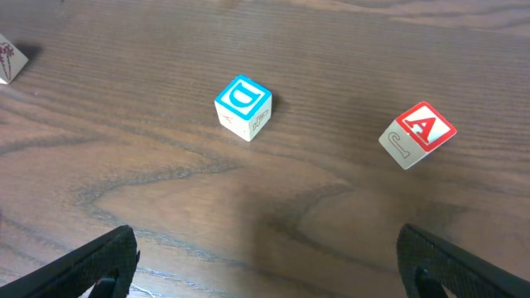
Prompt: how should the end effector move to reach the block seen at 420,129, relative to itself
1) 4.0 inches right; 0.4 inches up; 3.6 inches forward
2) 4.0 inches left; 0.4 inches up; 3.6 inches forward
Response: 1

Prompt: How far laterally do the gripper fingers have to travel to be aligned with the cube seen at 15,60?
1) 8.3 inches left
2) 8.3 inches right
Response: 1

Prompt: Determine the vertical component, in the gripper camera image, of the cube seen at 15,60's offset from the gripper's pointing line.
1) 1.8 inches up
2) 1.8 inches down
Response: 1

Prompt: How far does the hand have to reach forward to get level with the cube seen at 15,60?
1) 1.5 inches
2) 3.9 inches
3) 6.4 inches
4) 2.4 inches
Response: 3

